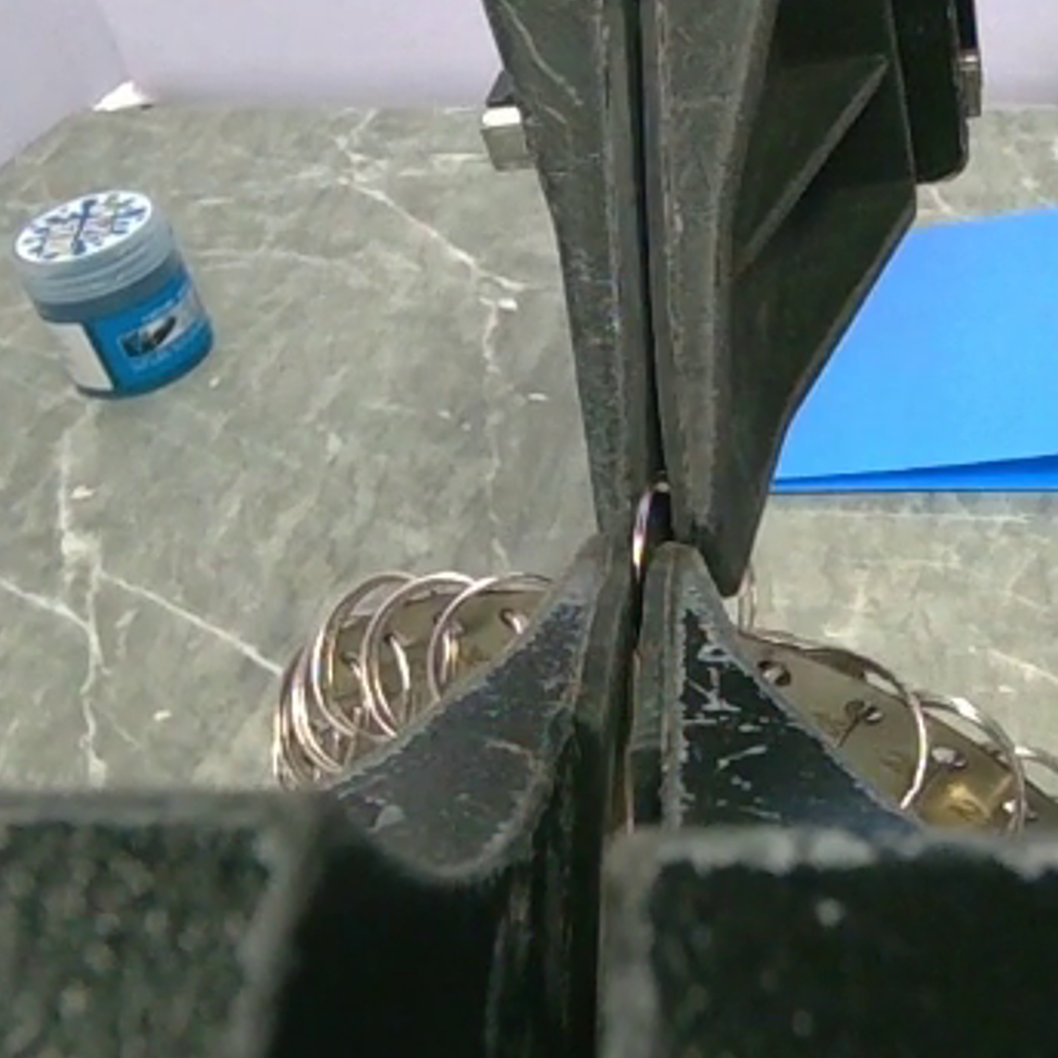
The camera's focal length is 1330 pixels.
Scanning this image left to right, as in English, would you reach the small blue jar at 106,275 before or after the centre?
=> Before.
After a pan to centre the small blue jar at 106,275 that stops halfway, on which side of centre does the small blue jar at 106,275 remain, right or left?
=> Left.
